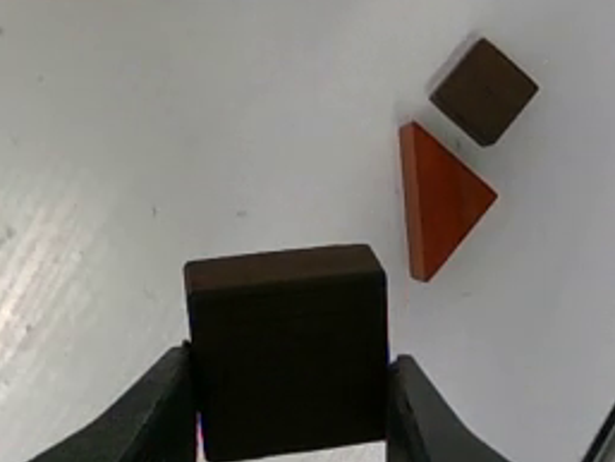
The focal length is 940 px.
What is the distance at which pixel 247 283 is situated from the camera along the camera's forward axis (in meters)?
0.137

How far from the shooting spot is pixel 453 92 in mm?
355

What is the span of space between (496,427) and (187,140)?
166 millimetres

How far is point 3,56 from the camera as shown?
1.159 ft

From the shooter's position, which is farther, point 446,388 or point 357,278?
point 446,388

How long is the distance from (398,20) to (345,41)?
0.022 meters

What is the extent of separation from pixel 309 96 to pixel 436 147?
55 mm

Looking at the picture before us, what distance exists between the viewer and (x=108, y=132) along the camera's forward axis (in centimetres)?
35.7

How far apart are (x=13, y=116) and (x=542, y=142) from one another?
0.204 m

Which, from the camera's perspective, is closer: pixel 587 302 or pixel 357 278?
pixel 357 278

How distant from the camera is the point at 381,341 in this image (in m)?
0.141

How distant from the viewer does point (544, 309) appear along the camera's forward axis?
371mm

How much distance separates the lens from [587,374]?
1.225 feet

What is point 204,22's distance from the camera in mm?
359

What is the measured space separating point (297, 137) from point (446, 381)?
0.112m

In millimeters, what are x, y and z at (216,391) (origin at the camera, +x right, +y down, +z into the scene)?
(-14, 24, 141)

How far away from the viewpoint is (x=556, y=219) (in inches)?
14.62

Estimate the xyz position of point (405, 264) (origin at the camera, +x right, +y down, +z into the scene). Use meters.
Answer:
(0.039, 0.013, 0.367)

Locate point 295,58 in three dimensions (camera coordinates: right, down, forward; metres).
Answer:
(-0.004, -0.066, 0.362)

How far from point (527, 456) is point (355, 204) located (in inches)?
4.83
